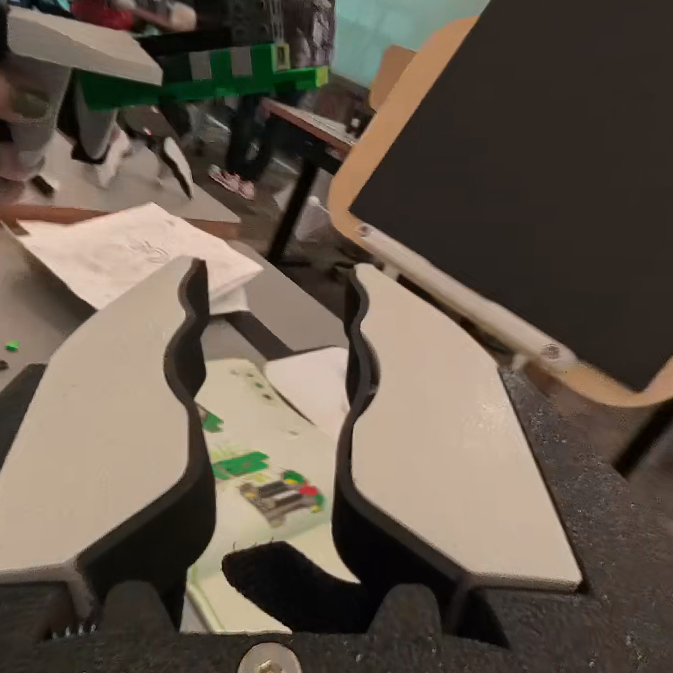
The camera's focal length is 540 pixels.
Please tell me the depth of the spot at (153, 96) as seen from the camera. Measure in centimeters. around 19.9 centimeters
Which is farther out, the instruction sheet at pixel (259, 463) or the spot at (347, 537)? the instruction sheet at pixel (259, 463)
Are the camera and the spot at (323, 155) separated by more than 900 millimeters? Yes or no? yes
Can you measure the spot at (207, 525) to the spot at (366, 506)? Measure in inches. around 1.0 inches
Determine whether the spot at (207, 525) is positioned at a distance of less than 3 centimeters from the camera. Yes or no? no
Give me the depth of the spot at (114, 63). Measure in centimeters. around 18.2 centimeters
